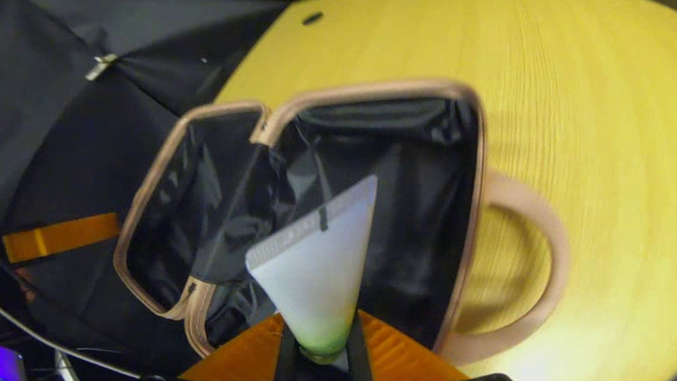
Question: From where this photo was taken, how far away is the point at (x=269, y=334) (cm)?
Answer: Maybe 11.5 cm.

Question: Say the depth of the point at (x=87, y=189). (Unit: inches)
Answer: I'd say 24.6 in.

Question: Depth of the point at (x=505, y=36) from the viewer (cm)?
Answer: Roughly 33.1 cm from the viewpoint.

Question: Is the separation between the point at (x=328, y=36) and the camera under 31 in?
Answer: Yes

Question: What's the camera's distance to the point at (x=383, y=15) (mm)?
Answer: The camera is 477 mm from the point at (x=383, y=15).

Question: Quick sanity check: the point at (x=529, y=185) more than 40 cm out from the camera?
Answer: No

